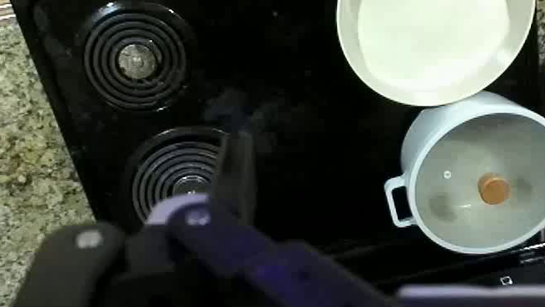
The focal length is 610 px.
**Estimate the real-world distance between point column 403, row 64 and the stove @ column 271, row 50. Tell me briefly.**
About 21.6cm apart.

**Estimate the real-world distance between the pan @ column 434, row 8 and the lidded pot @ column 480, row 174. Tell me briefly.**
About 28.6cm apart.

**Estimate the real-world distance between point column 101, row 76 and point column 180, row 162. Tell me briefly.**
About 17.8cm apart.

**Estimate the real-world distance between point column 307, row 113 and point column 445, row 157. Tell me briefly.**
About 24.7cm apart.

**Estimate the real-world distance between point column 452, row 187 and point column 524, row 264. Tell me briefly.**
About 16.5cm apart.

